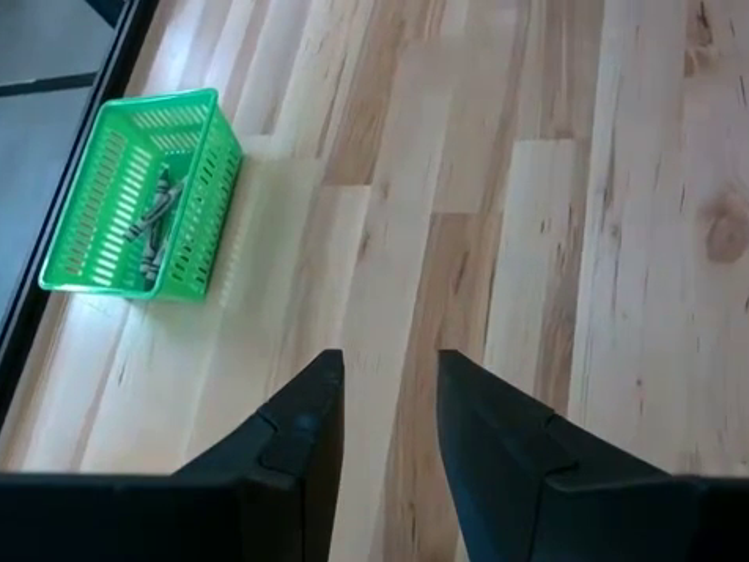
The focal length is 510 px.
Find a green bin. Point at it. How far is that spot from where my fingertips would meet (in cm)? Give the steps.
Where the fingertips would meet: pixel (395, 376), depth ≈ 11.0 cm
Green bin: pixel (140, 199), depth ≈ 41.3 cm
Forward = object depth - fingertip depth = 41.3 - 11.0 = 30.3 cm
Right of the fingertips ≈ -17.8 cm
Down from the fingertips ≈ -9.1 cm
Total distance = √(forward² + right² + down²) = √(30.3² + (-17.8)² + (-9.1)²) = 36.3 cm
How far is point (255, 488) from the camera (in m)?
0.038
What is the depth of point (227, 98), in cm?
42.4
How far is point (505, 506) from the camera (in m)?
0.069
